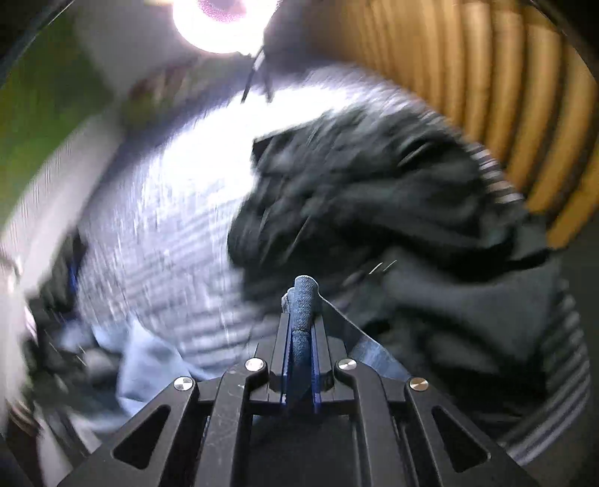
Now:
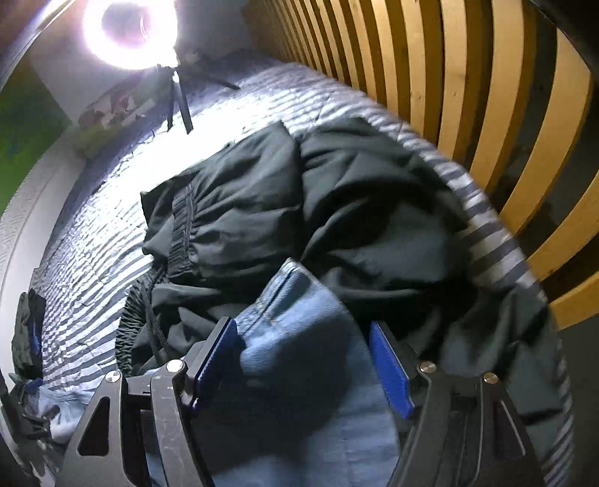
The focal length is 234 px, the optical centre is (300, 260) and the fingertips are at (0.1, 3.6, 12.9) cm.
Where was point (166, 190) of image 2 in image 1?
[274, 141]
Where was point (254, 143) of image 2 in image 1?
[356, 112]
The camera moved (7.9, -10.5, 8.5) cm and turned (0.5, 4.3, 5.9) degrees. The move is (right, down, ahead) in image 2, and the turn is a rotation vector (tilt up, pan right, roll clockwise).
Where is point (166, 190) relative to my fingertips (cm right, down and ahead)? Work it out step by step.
Match in image 1: (274, 141)
Lens distortion: too large to triangulate
Depth by eye: about 21.7 cm
Right of the camera: about -14.7 cm
Down from the camera: about -7.6 cm
From the fingertips = (right, down, depth) - fingertips = (-14.7, -7.6, 21.7) - (0.1, 3.6, 12.9) = (-14.8, -11.2, 8.8) cm
Between the fingers? no
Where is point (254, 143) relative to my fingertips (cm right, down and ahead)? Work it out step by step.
Match in image 1: (356, 112)
Lens distortion: too large to triangulate
Depth by eye: about 19.0 cm
Right of the camera: about -4.2 cm
Down from the camera: about -10.6 cm
From the fingertips = (right, down, depth) - fingertips = (-4.2, -10.6, 19.0) - (0.1, 3.6, 12.9) = (-4.3, -14.2, 6.1) cm
Between the fingers? no
